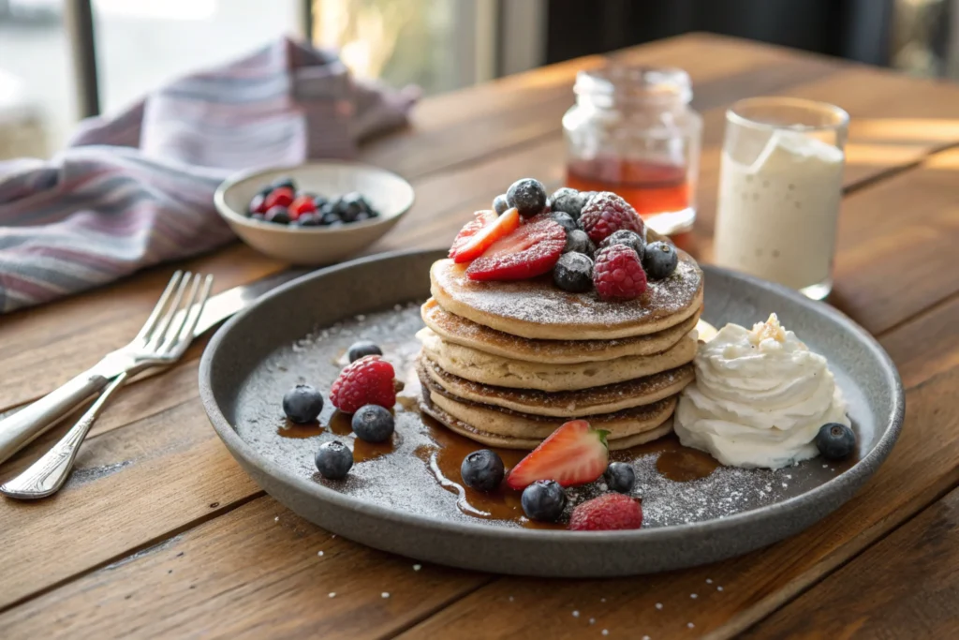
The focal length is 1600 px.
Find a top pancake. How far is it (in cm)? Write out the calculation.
Pixel: (568, 307)
Opposite edges: (437, 302), (700, 305)
Span in pixels = √((700 - 437)² + (305 - 302)²) = 263 px
Real span ≈ 10.5 cm
Depth = focal length × real span / span in pixels = 1600 × 10.5 / 263 = 63.9 cm
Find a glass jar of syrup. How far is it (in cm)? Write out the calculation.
Pixel: (636, 142)
Opposite edges: (599, 69), (682, 232)
Span in pixels = √((682 - 599)² + (232 - 69)²) = 183 px
Real span ≈ 9.7 cm
Depth = focal length × real span / span in pixels = 1600 × 9.7 / 183 = 84.8 cm
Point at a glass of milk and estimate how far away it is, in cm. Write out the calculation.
Pixel: (781, 191)
Opposite edges: (779, 281), (785, 98)
Span in pixels = √((785 - 779)² + (281 - 98)²) = 183 px
Real span ≈ 8.8 cm
Depth = focal length × real span / span in pixels = 1600 × 8.8 / 183 = 76.9 cm
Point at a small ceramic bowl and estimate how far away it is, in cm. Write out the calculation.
Pixel: (318, 184)
Opposite edges: (223, 215), (412, 202)
Span in pixels = √((412 - 223)² + (215 - 202)²) = 189 px
Real span ≈ 9.7 cm
Depth = focal length × real span / span in pixels = 1600 × 9.7 / 189 = 82.1 cm
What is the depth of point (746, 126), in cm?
77.1
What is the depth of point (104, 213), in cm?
83.1
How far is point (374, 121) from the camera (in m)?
0.993
